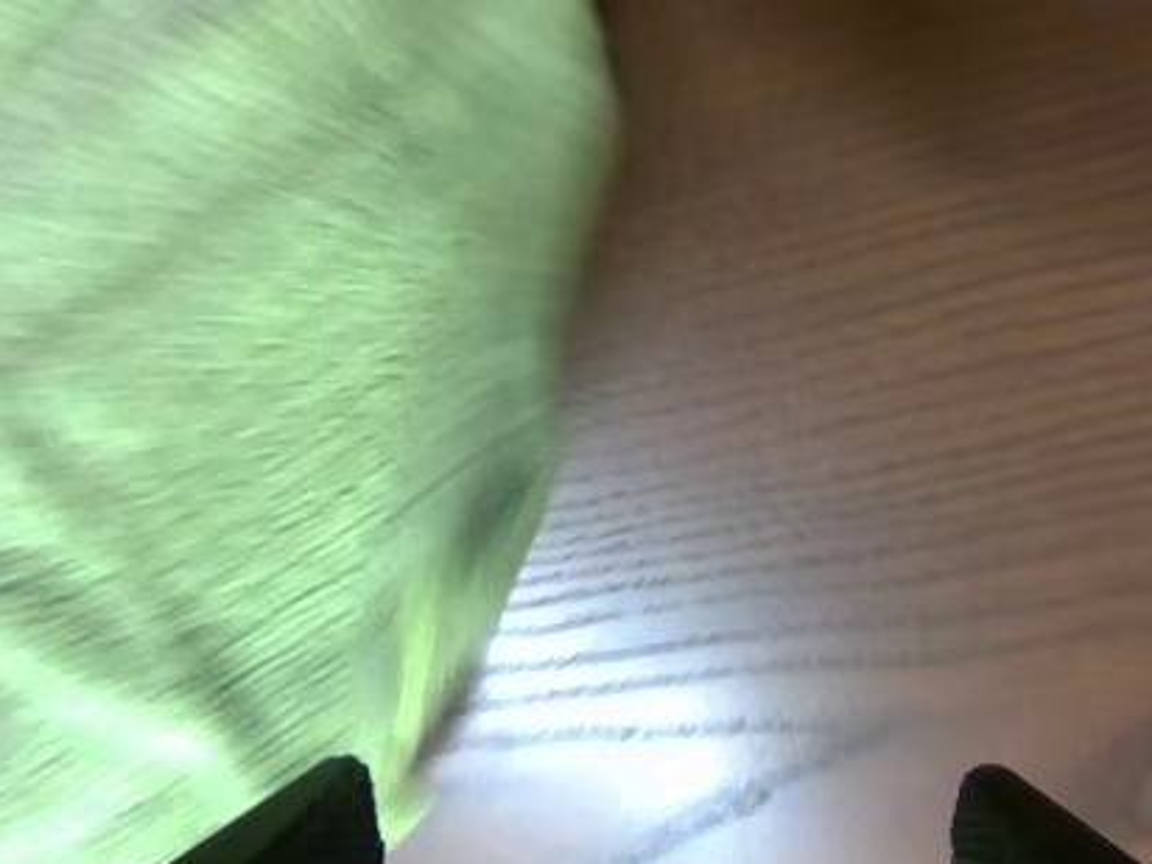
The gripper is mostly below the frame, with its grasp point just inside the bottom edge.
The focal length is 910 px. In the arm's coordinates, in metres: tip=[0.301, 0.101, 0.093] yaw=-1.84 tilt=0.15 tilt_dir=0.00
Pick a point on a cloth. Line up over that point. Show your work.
Cloth: at (138, 392)
Going straight down, the gripper lands at: (679, 526)
Gap right in the image ≈ -0.114 m
Gap up in the image ≈ 0.029 m
Image right, in the arm's axes = (cos(yaw), sin(yaw)) = (cos(-1.84), sin(-1.84)) = (-0.266, -0.964)
Image up, in the arm's axes = (-sin(yaw), cos(yaw)) = (0.964, -0.266)
Move = gap right × image right + gap up × image up = -0.114 × (-0.266, -0.964) + 0.029 × (0.964, -0.266) = (0.058, 0.102) m
Target = tip + move = (0.301, 0.101) + (0.058, 0.102) = (0.359, 0.203) m
Distance to move = √(0.058² + 0.102²) = 0.117 m
Lined up before the move (within 0.02 m)? 0.117 ≥ 0.02, so no
